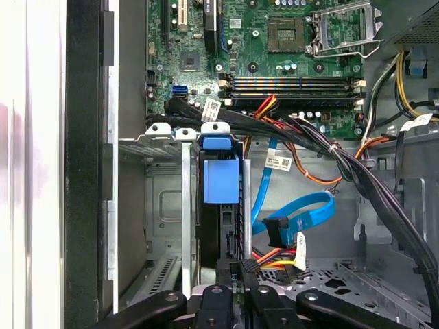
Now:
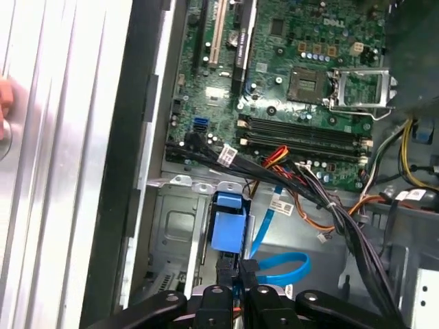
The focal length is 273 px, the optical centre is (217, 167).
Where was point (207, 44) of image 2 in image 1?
[173, 5]
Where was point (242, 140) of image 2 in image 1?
[226, 101]
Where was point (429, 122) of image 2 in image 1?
[421, 54]
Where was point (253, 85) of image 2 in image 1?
[229, 41]
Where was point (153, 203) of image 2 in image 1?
[143, 186]
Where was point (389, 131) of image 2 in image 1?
[381, 71]
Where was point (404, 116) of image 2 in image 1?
[394, 51]
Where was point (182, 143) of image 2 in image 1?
[162, 114]
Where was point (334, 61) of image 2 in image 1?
[311, 5]
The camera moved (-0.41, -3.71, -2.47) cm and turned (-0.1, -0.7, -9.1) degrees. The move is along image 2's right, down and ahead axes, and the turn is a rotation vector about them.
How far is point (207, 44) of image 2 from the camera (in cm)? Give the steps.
Same point in image 1: (173, 5)
Lens distortion: small
Corrected for the turn = (173, 5) rotated by (0.1, 0.7, 9.1) degrees = (203, 0)
Shift in y = 0 - 44 = -44 px
Pixels from centre = 0 - 167 = -167 px
Depth = (focal length · move down - pixels from centre · move ahead) / shift = (273 · (-3.71) - (-167) · (-2.47)) / (-44) = (-1012.83 - 412.49) / (-44) = -1425.32 / (-44) = 32.4 cm
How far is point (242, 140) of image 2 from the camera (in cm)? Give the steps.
Same point in image 1: (226, 101)
Lens distortion: small
Corrected for the turn = (226, 101) rotated by (0.1, 0.7, 9.1) degrees = (240, 103)
Shift in y = 103 - 140 = -37 px
Pixels from centre = 103 - 167 = -64 px
Depth = (focal length · move down - pixels from centre · move ahead) / shift = (273 · (-3.71) - (-64) · (-2.47)) / (-37) = (-1012.83 - 158.08) / (-37) = -1170.91 / (-37) = 31.6 cm
